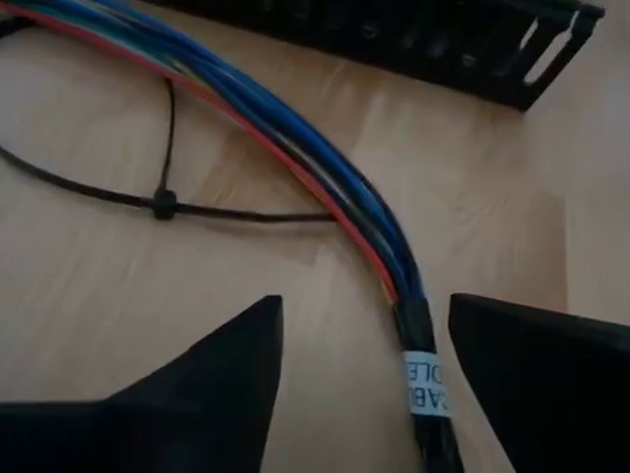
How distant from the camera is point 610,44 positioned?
0.236m

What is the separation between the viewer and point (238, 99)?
0.479 feet

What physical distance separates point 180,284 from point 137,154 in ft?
0.158

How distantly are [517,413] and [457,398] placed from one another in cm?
4.1

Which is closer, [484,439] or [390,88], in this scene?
[484,439]

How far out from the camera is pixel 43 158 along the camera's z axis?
0.434 feet

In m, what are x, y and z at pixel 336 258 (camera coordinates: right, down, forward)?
(0.007, 0.007, 0.134)

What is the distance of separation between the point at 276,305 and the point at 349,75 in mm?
118

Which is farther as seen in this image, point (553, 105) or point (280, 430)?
point (553, 105)

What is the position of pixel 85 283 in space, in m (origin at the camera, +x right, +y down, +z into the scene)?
(-0.061, 0.013, 0.116)

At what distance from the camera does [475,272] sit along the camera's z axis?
14.1 centimetres

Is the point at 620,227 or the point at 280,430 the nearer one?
the point at 280,430

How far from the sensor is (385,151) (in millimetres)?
160

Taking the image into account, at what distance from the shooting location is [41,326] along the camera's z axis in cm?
10.9

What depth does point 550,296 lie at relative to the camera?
14.2 cm

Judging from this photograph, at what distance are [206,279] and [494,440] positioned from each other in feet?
0.303

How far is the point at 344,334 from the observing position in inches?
4.81

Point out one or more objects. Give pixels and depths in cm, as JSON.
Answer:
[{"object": "white label", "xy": [420, 368], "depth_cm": 11.7}, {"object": "thin black ziptie", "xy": [163, 204], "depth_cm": 12.9}]
